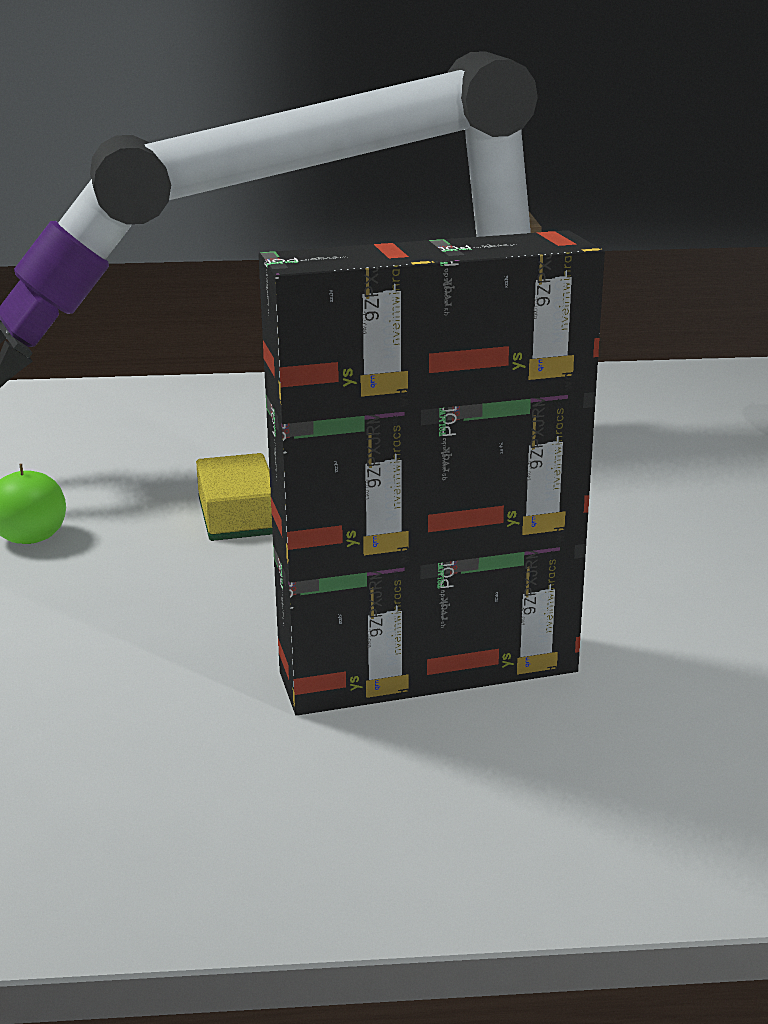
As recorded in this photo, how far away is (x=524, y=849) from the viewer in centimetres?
75.5

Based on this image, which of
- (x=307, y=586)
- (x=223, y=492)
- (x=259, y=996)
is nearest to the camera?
(x=259, y=996)

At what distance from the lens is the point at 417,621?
875 mm

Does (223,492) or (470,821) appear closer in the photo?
(470,821)

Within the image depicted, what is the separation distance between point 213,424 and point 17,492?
325 mm

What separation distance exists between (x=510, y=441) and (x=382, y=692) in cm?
19.6

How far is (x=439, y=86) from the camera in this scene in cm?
115.1

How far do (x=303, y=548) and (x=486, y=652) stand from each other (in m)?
0.159

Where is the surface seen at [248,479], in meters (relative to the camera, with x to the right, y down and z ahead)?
(-0.120, -0.029, 1.148)

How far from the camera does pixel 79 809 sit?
792 millimetres

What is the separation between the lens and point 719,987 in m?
1.753

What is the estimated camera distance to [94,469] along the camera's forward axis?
127.2cm

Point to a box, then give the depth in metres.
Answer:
(429, 461), 0.828 metres

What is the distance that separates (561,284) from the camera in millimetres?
801

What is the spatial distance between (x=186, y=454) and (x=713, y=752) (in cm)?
65.6

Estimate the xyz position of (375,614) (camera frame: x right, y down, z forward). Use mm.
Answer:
(-6, 68, 864)

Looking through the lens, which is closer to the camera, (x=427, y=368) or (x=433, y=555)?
(x=427, y=368)

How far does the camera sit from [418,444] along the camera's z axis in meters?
0.821
